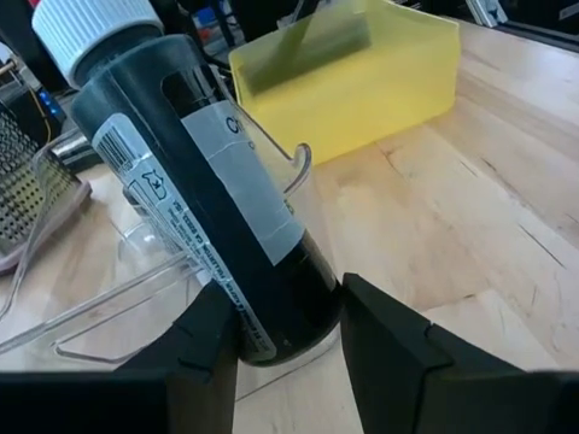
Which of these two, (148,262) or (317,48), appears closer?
(148,262)

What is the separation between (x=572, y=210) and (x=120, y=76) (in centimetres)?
24.1

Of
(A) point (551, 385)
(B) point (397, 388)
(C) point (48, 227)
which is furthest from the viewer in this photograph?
(C) point (48, 227)

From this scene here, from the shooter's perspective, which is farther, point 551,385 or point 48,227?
point 48,227

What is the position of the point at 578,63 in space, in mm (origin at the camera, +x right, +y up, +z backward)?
(233, 125, -336)

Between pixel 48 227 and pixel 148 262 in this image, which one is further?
pixel 48 227

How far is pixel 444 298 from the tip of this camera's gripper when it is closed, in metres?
0.128

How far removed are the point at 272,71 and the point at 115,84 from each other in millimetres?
470

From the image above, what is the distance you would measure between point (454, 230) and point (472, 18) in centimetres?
36.7

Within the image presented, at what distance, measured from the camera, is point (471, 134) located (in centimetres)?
30.9

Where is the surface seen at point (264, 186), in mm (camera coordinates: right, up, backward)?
(-6, 7, -90)

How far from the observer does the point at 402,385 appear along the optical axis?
6.9 centimetres

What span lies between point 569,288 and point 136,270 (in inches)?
11.34

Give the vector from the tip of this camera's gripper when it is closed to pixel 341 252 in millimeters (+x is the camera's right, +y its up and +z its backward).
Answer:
(33, -3, -148)

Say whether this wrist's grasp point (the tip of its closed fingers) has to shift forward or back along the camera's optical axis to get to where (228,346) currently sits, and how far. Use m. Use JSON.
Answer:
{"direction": "back", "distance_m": 0.038}

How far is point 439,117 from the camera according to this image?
1.124 ft

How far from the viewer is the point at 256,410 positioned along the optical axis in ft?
0.630

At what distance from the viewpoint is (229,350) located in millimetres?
73

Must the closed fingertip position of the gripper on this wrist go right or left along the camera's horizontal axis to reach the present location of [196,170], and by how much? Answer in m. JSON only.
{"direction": "left", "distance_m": 0.021}

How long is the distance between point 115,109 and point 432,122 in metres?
0.310

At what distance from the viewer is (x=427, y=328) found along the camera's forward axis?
7.5 cm

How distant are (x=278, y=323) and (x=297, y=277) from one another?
0.036 feet

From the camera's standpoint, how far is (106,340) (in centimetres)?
26.5

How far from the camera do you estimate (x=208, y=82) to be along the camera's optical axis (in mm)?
88

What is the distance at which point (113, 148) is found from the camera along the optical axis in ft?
0.272

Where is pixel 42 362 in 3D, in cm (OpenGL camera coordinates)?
(-18.0, -10.6, -26.8)

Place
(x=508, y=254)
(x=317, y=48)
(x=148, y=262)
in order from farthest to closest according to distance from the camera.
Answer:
(x=317, y=48)
(x=148, y=262)
(x=508, y=254)
